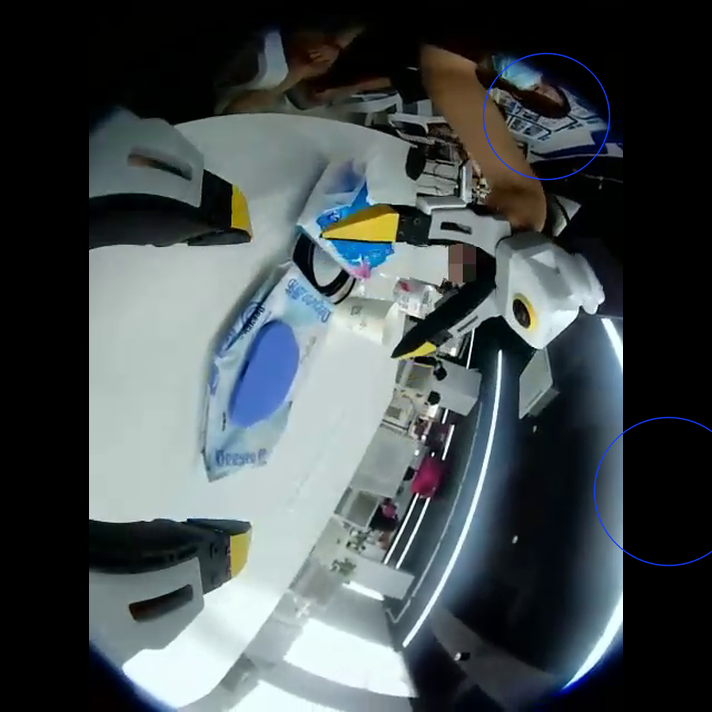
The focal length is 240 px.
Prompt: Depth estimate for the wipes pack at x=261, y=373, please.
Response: Around 22.6 centimeters

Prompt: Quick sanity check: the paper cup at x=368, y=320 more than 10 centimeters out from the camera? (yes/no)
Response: Yes

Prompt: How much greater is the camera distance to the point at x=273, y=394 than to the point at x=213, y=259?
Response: Around 11.1 centimeters

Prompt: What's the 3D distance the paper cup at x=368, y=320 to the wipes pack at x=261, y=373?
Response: Around 17.1 centimeters

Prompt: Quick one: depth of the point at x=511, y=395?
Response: Around 370.4 centimeters

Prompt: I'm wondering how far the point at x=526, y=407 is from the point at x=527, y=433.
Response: Around 38.6 centimeters

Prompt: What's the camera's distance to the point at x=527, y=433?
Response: Around 272.8 centimeters

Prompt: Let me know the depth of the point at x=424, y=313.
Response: Around 37.7 centimeters

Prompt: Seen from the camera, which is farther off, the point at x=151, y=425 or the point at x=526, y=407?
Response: The point at x=526, y=407

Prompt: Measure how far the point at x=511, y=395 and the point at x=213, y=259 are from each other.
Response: Around 473.2 centimeters

